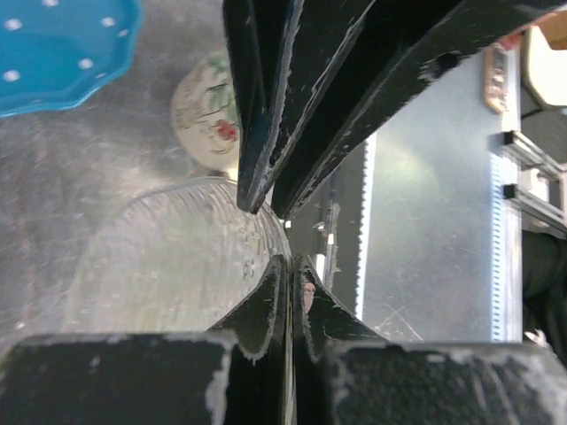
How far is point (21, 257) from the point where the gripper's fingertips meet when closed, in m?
0.223

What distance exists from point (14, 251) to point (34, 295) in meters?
0.034

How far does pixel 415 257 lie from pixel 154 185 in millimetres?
372

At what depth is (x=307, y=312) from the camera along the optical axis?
0.089 meters

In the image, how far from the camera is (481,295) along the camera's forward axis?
64.2 centimetres

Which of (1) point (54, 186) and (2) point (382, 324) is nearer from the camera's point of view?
(1) point (54, 186)

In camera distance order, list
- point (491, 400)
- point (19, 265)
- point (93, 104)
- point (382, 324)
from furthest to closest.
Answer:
1. point (382, 324)
2. point (93, 104)
3. point (19, 265)
4. point (491, 400)

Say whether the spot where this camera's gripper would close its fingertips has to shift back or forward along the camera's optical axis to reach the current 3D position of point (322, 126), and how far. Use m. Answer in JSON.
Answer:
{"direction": "back", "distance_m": 0.027}

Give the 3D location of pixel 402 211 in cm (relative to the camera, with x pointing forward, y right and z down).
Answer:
(53.2, 16.7, -0.2)

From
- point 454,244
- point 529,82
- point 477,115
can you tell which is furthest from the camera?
point 529,82

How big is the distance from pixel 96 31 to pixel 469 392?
359 mm

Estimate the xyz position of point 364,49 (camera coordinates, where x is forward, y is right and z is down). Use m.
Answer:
(0.106, 0.023, -0.046)

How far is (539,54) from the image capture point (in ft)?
7.028

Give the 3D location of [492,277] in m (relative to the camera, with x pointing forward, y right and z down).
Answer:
(0.672, 0.375, 0.117)

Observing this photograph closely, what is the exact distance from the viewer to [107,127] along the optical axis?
0.315 metres

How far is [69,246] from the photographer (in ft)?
0.952

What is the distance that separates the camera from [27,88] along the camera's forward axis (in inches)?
10.81

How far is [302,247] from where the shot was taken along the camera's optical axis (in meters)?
0.420

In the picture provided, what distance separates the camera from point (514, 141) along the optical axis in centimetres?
75.2

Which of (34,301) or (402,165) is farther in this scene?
(402,165)

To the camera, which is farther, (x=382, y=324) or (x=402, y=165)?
(x=402, y=165)

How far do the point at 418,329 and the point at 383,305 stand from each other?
0.278 ft

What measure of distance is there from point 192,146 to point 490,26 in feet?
0.918

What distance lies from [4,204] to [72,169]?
5.0 centimetres

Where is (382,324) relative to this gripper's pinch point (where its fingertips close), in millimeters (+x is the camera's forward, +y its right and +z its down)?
(334, 123, 124)

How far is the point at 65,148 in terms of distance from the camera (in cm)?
29.5

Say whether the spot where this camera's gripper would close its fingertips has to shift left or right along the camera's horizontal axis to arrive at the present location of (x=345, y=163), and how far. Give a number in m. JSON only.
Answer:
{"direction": "right", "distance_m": 0.073}
